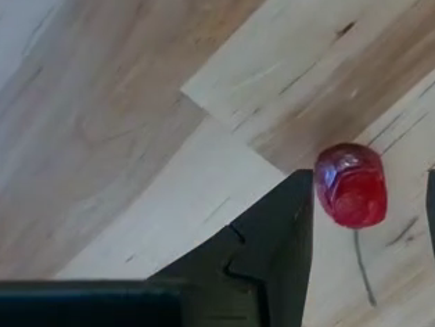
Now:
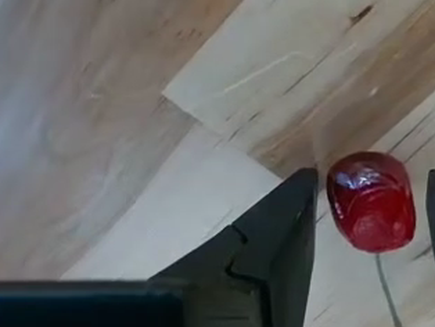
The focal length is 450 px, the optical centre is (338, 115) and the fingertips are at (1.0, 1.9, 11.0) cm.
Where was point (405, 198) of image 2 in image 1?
[378, 181]
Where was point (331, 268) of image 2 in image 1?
[316, 249]
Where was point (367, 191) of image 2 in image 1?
[346, 173]
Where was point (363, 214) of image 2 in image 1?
[343, 191]
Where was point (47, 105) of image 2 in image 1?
[85, 97]
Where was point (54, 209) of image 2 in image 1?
[81, 189]
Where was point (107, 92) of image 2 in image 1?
[135, 87]
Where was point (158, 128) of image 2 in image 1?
[175, 119]
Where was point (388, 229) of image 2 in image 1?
[364, 206]
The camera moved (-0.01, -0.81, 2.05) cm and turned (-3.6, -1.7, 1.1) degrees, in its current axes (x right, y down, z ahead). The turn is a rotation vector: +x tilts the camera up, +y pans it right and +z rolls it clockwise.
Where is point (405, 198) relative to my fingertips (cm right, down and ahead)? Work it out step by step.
In image 1: (378, 181)
Lens distortion: small
Corrected for the turn = (378, 181) rotated by (3.6, 1.7, -1.1) degrees = (392, 152)
Parallax in y = 152 - 198 = -46 px
Pixels from centre = 152 - 115 = 37 px
Depth = (focal length * move down - pixels from centre * move ahead) / parallax = (450 * (-0.81) - 37 * 2.05) / (-46) = (-364.5 - 75.85) / (-46) = -440.35 / (-46) = 9.6 cm
Right of the camera = (x - centre x) * depth / focal length = (405 - 338) * 9.6 / 450 = 1.4 cm
Down from the camera = (y - centre y) * depth / focal length = (198 - 115) * 9.6 / 450 = 1.8 cm
From the fingertips = (right, down, depth) - fingertips = (1.4, 1.8, 9.6) - (1.0, 1.9, 11.0) = (0.4, -0.1, -1.4) cm
If I closed now, would that point be between the fingertips? yes
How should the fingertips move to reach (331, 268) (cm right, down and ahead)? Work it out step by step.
In image 1: (316, 249)
Lens distortion: small
Corrected for the turn = (316, 249) rotated by (3.6, 1.7, -1.1) degrees = (332, 219)
Parallax in y = 219 - 268 = -49 px
Pixels from centre = 219 - 115 = 104 px
Depth = (focal length * move down - pixels from centre * move ahead) / parallax = (450 * (-0.81) - 104 * 2.05) / (-49) = (-364.5 - 213.2) / (-49) = -577.7 / (-49) = 11.8 cm
Right of the camera = (x - centre x) * depth / focal length = (331 - 338) * 11.8 / 450 = -0.2 cm
Down from the camera = (y - centre y) * depth / focal length = (268 - 115) * 11.8 / 450 = 4.0 cm
From the fingertips = (right, down, depth) - fingertips = (-0.2, 4.0, 11.8) - (1.0, 1.9, 11.0) = (-1.2, 2.1, 0.8) cm
If I closed now, would that point be between the fingertips? no
